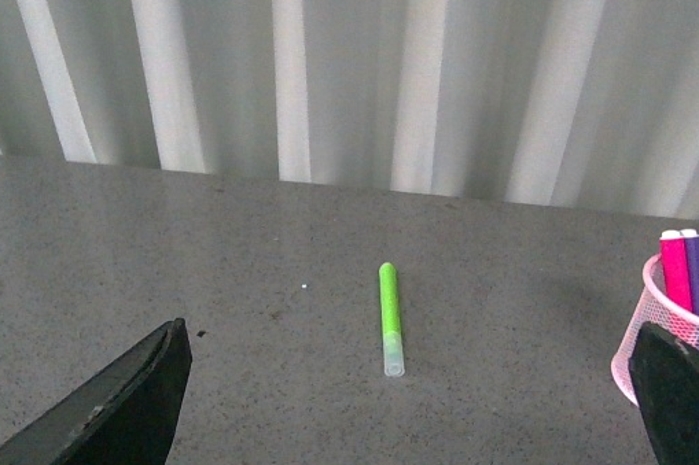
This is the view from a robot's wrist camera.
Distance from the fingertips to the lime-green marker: 0.345 m.
